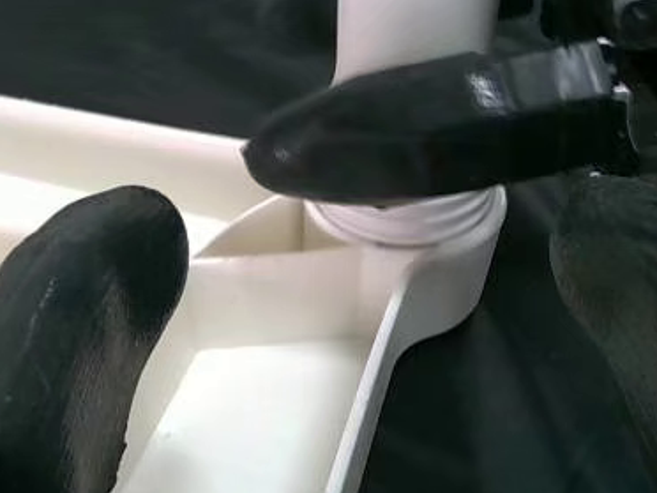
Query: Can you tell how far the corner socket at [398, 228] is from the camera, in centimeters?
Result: Its depth is about 17.7 cm.
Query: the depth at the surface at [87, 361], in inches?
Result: Roughly 2.7 in from the viewpoint.
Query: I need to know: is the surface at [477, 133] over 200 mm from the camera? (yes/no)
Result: No.
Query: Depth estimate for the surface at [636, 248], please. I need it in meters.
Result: Estimated at 0.080 m.
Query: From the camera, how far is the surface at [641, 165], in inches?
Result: Its depth is about 5.6 in.
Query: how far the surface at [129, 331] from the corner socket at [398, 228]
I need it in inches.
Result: ~4.1 in
